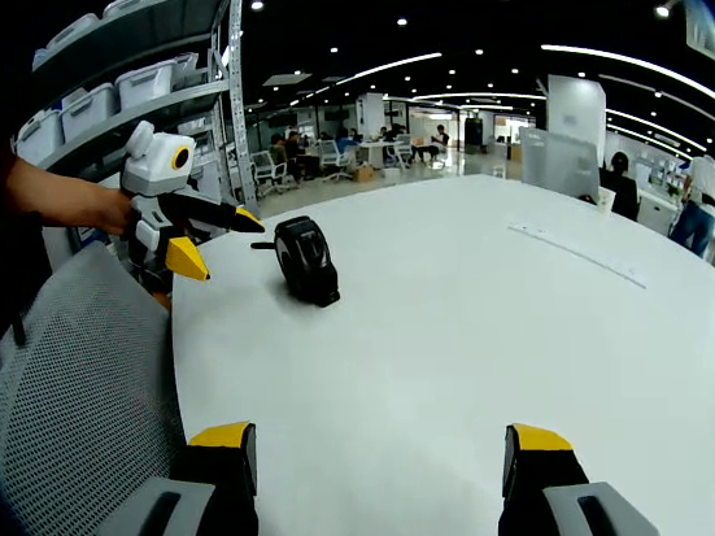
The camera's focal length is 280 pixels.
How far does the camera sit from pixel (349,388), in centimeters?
19.4 centimeters

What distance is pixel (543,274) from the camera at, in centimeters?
31.1 centimeters

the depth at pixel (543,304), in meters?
0.256 meters

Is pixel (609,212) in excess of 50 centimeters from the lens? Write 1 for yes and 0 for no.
1

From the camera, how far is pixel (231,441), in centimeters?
8.3 centimeters

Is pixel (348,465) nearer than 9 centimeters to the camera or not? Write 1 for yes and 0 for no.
0

